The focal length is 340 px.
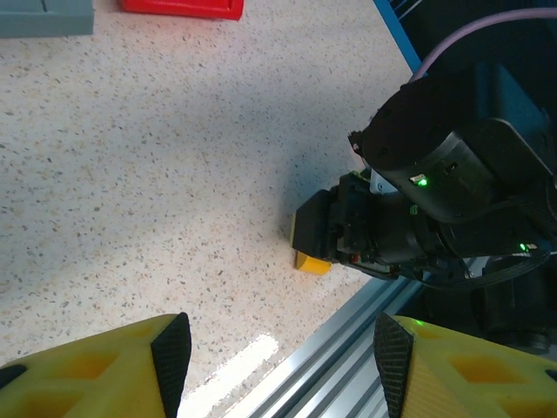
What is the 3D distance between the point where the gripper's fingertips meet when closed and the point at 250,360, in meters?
0.216

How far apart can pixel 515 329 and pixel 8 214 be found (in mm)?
426

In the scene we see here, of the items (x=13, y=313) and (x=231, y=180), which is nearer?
(x=13, y=313)

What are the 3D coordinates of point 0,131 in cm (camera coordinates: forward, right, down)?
(23.7, -19.7, -5.5)

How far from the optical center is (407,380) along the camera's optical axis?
0.073m

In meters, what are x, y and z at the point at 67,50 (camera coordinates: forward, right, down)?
(0.278, -0.175, -0.131)

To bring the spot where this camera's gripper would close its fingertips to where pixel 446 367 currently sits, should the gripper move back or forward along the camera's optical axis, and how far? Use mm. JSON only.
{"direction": "back", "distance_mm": 30}

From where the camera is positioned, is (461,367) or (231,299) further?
(231,299)

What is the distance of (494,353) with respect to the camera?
0.068 m

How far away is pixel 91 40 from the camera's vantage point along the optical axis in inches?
11.48

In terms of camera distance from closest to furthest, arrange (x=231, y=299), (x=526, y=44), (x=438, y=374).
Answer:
1. (x=438, y=374)
2. (x=231, y=299)
3. (x=526, y=44)

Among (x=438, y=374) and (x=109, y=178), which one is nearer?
(x=438, y=374)

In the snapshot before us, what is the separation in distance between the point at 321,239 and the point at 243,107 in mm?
171

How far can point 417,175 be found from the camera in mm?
159

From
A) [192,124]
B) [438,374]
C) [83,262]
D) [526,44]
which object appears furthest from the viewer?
[526,44]

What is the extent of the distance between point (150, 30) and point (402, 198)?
28.1cm

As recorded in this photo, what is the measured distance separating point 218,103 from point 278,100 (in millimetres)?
78

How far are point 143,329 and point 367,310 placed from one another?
1.092 ft

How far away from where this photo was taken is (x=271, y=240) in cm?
33.2

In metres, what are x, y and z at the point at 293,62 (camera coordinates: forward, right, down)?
(0.423, 0.019, -0.183)

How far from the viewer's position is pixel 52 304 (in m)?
0.225

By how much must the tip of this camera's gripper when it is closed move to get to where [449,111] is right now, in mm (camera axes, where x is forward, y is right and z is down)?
(58, 76, -78)

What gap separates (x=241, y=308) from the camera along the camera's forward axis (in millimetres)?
295

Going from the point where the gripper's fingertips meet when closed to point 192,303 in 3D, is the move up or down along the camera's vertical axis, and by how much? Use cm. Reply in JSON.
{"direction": "down", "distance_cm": 4.3}

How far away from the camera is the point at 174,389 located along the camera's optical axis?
82 millimetres

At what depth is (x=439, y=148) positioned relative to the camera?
14.8cm

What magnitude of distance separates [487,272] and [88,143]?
39.5 cm
